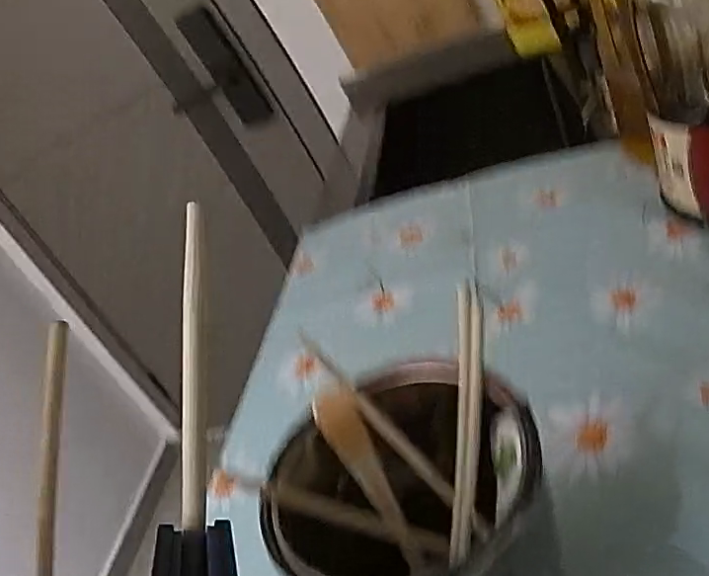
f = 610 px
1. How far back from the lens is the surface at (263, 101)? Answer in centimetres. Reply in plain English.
Maybe 119.5 centimetres.
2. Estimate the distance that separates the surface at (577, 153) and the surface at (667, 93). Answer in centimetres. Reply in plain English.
Looks like 22.3 centimetres.
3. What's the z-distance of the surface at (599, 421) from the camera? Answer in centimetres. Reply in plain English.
Roughly 37.6 centimetres.
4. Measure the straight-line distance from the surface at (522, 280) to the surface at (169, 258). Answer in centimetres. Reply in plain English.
Best guess: 115.5 centimetres.
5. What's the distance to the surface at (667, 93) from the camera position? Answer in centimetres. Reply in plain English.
Maybe 43.6 centimetres.
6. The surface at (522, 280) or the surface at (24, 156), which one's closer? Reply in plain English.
Looks like the surface at (522, 280).
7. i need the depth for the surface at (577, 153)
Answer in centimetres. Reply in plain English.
Approximately 65.9 centimetres.
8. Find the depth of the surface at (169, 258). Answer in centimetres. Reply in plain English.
It's roughly 150.0 centimetres from the lens.
